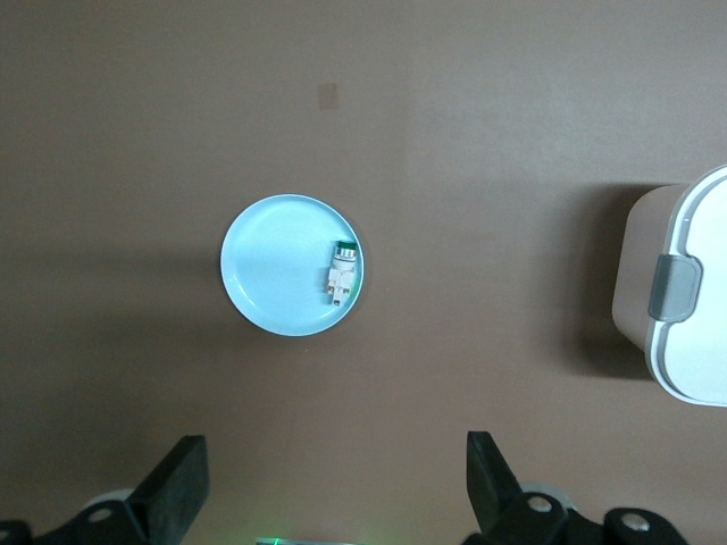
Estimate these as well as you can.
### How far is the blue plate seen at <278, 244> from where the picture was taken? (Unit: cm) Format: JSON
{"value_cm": 57.5}

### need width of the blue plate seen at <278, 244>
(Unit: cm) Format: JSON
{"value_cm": 18.5}

